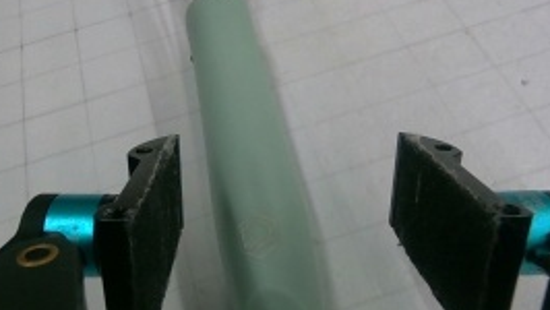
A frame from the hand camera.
- How far is the handle at pixel <249, 176> away from pixel <395, 3>?
- Approximately 0.115 metres
- Now find how far pixel <44, 226> is from pixel <495, 277>.
- Approximately 0.072 metres
- What depth does the camera see the handle at pixel <249, 176> at?
- Approximately 0.100 metres
- Is pixel <44, 226> in front of pixel <548, 73>, as seen from the camera? Return a boolean.
- True
- Which is more close to camera, pixel <220, 162> or pixel <112, 27>?
- Pixel <220, 162>
- Find the distance between pixel <112, 27> and pixel <220, 162>.
- Approximately 0.107 metres
- Estimate how far from the lens pixel <495, 277> is.
- Approximately 0.068 metres
